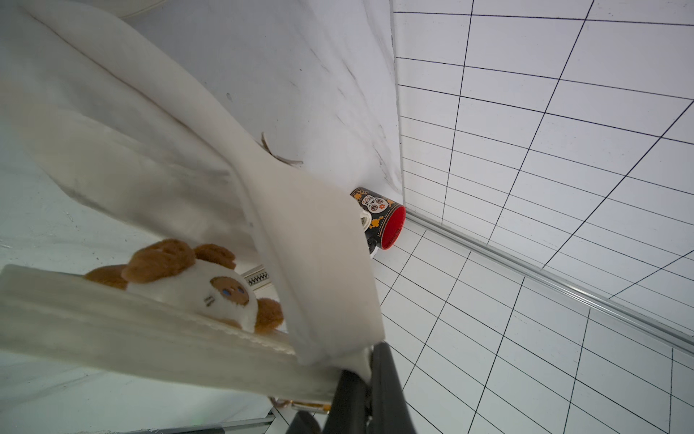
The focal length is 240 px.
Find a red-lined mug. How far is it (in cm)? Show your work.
Location: (386, 211)
Edges: (374, 192), (392, 245)
Size in the image = √((392 − 374)² + (245 − 192)²) = 56 px
Real size ≈ 12.1 cm
Depth = focal length × real size ÷ size in the image = 240 × 12.1 ÷ 56 = 51.9 cm
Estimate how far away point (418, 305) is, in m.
0.747
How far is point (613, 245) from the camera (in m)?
0.508
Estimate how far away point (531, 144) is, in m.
0.461
